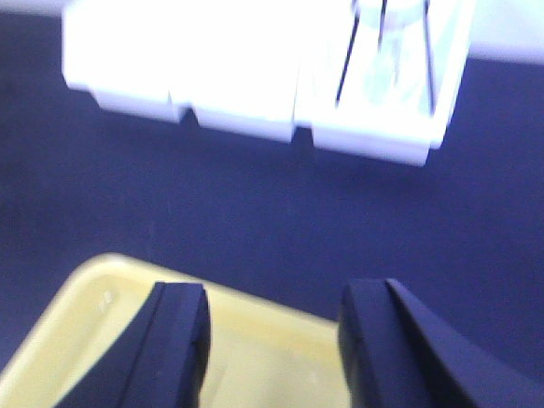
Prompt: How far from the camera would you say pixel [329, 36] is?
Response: Depth: 519 millimeters.

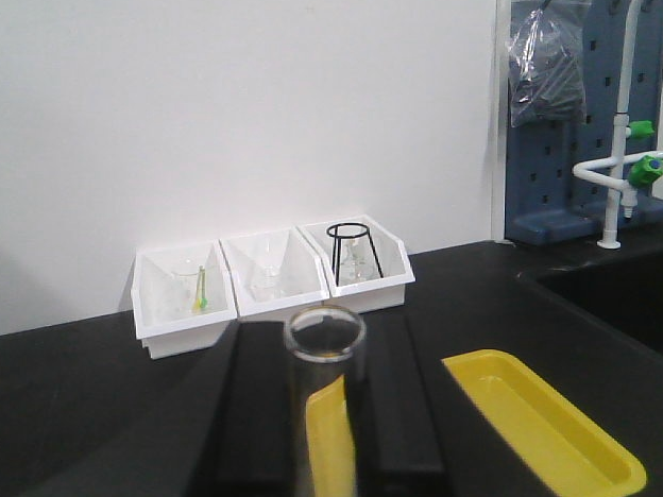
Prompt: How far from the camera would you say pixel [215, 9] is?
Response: Depth: 904 millimeters.

